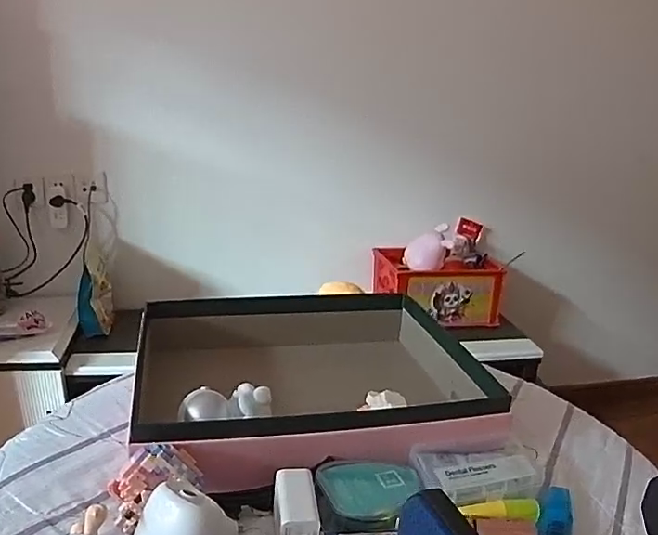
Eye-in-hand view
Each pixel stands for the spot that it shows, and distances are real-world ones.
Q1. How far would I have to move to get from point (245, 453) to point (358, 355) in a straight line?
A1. Around 0.25 metres.

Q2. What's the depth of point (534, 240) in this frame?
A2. Around 1.75 metres.

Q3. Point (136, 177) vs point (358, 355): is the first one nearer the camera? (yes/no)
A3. No.

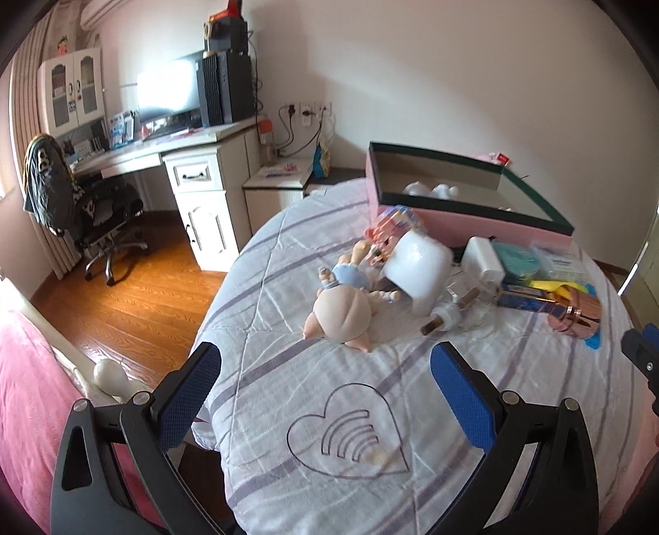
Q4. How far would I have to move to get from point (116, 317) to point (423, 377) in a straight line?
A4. Around 1.50 metres.

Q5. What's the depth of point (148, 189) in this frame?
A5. Around 1.65 metres.

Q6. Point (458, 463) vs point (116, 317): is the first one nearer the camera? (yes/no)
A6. Yes.

